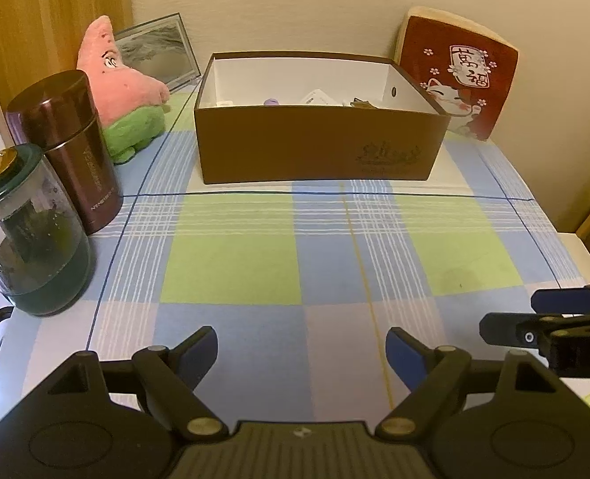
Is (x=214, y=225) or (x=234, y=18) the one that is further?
(x=234, y=18)

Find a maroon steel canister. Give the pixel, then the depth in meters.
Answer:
(66, 147), 0.289 meters

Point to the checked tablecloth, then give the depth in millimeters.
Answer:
(266, 258), 372 millimeters

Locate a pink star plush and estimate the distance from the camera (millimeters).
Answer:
(119,89), 403 millimeters

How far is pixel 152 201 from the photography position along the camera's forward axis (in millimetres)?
425

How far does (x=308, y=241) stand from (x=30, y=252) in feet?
0.997

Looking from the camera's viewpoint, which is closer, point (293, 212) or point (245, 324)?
point (245, 324)

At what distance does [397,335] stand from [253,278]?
24.3 cm

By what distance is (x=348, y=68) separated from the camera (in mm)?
571

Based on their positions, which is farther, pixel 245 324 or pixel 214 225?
pixel 214 225

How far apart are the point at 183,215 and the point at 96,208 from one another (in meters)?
0.117

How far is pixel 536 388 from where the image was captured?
0.064m

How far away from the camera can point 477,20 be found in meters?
0.636

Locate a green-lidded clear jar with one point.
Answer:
(22, 231)

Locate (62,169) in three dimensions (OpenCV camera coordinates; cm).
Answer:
(-26.1, -8.1, 29.9)

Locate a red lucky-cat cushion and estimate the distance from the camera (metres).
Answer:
[457, 71], 0.527 metres

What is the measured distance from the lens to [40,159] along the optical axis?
0.743ft

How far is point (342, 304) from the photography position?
33.5 cm

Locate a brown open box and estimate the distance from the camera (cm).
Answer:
(319, 147), 42.7 cm

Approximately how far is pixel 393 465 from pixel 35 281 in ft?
1.094

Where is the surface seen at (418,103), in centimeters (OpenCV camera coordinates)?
(20.3, -22.7, 49.1)

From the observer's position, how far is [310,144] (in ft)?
1.380

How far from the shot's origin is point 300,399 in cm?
26.4
